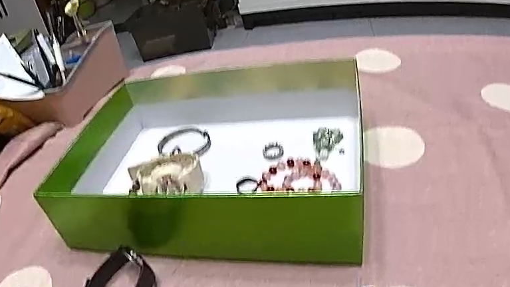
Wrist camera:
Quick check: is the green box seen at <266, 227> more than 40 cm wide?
nope
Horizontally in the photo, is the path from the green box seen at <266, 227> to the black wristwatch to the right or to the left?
left
